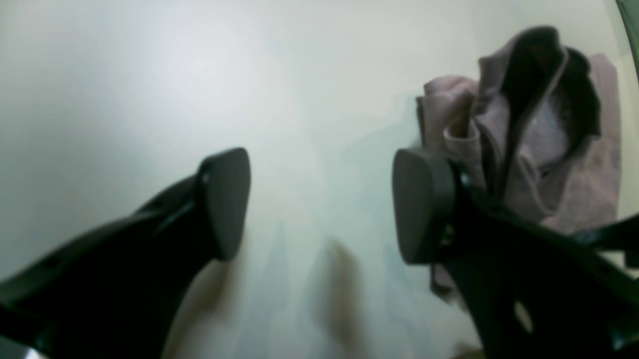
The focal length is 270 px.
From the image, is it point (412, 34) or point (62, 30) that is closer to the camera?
point (62, 30)

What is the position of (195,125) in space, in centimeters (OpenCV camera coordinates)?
(-7.2, -3.1, 15.0)

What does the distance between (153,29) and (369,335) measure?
224 millimetres

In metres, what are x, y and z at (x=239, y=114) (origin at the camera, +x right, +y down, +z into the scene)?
(-0.050, -0.040, 0.160)

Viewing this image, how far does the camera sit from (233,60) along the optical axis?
0.530 feet

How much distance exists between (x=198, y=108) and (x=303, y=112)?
6.2 centimetres

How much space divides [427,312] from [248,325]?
0.13 m

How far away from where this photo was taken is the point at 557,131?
0.598 ft

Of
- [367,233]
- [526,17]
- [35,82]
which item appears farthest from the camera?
[526,17]

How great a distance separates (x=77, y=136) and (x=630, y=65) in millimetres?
640

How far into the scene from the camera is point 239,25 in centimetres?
16.5

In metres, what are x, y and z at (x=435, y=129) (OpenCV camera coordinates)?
(0.082, -0.039, 0.200)

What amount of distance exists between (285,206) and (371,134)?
8.2 cm

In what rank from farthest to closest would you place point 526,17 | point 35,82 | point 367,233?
point 526,17, point 367,233, point 35,82

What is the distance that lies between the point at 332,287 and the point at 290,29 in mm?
170

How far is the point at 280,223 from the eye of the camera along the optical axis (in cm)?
16.3

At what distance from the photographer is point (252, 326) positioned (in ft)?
0.49

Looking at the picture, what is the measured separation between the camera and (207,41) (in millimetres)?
157

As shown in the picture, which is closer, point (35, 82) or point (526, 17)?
point (35, 82)

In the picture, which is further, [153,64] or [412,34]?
[412,34]

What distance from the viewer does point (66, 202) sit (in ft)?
0.41

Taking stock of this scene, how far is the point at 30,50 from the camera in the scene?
0.12 metres

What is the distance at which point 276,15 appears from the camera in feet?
0.57
